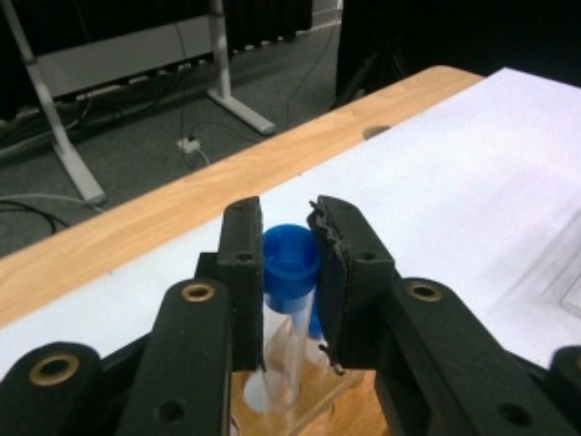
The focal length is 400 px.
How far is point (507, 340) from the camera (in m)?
0.25
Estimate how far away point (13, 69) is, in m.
1.72
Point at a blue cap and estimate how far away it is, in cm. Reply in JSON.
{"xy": [291, 258], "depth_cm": 9.6}
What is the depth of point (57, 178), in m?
1.48
